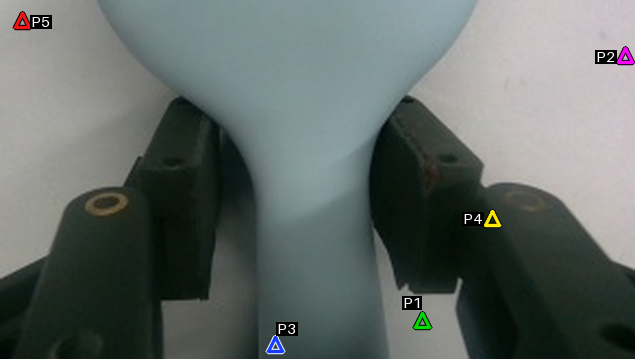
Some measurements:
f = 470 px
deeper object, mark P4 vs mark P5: Mark P5
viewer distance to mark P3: 8.6 cm
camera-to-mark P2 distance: 12.2 cm
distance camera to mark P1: 11.4 cm
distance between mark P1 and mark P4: 4.9 cm
